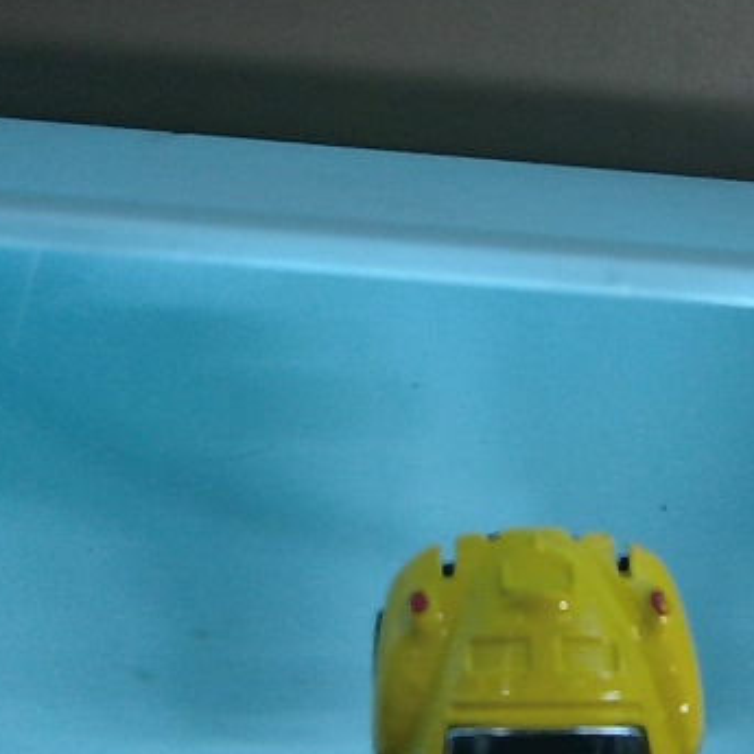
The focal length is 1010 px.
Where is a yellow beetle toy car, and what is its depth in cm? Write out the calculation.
Position in the image: (538, 680)
Opposite edges: (374, 669), (698, 669)
Size in pixels = 698 - 374 = 324 px
Real size ≈ 4.6 cm
Distance from the camera = focal length * real size / size in pixels = 1010 * 4.6 / 324 = 14.3 cm
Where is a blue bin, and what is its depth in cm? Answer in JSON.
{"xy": [112, 407], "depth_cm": 22.4}
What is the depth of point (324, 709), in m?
0.248
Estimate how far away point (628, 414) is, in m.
0.227
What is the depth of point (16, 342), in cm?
21.9
